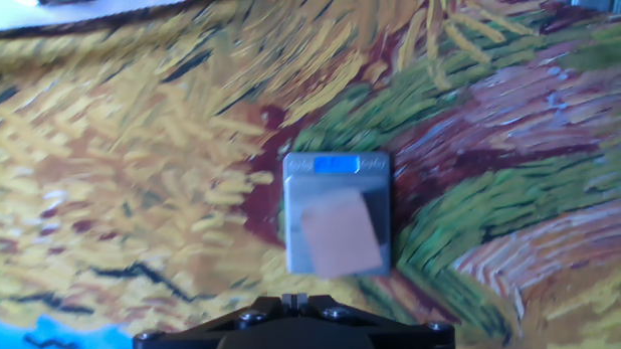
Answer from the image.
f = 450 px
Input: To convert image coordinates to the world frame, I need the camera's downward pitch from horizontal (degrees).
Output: 83 degrees.
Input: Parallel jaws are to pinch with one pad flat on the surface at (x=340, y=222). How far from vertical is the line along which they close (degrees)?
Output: 1 degree.
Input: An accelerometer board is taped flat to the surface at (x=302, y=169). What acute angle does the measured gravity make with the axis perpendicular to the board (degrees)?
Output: 5 degrees.
